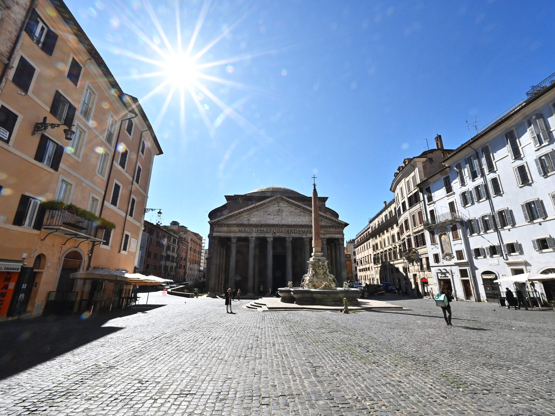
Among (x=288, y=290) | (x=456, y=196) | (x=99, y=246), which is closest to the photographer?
(x=99, y=246)

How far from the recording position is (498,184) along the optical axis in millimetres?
22195

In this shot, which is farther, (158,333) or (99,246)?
(99,246)

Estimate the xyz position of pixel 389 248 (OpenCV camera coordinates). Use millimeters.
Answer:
(18973, 6914, 44281)

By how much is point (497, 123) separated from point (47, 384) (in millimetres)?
30085

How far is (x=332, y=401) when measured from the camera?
3.91 m

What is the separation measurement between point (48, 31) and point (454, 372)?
831 inches

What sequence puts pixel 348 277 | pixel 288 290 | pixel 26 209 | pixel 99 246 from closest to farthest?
pixel 26 209, pixel 99 246, pixel 288 290, pixel 348 277

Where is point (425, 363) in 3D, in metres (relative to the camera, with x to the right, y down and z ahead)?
(3.20, 3.36, 5.64)

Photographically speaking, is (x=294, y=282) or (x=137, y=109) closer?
(x=137, y=109)

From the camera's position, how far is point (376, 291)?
3700 centimetres

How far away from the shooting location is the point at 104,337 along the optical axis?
8.35m

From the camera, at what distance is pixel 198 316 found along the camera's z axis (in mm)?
14392

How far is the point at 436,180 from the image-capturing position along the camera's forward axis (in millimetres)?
29728

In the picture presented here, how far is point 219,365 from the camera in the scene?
5534mm

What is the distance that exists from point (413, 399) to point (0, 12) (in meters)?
19.0

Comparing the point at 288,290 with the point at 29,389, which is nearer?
the point at 29,389

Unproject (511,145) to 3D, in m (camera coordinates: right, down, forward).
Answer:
(18.83, -5.04, 20.98)

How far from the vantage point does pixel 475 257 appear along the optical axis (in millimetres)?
24378

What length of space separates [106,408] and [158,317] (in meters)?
10.8

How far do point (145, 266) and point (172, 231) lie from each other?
1699cm

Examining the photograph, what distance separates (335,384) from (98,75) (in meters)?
21.4

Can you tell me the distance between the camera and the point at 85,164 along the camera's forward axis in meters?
15.7
